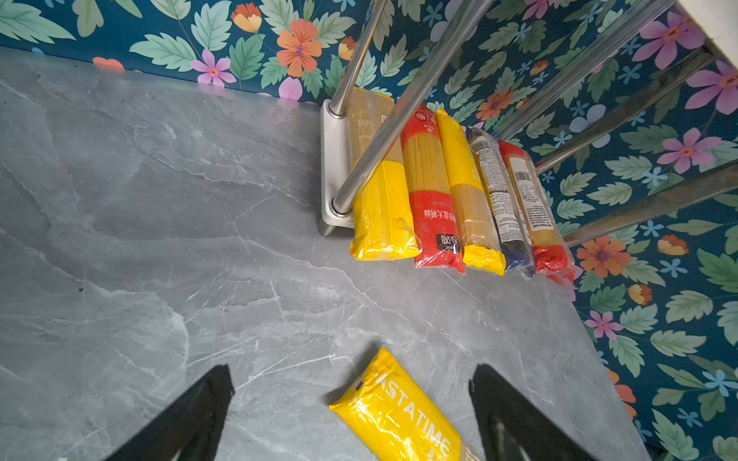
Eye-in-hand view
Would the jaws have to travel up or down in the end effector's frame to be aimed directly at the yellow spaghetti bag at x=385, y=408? Down
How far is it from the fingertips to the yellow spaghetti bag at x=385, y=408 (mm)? About 239 millimetres
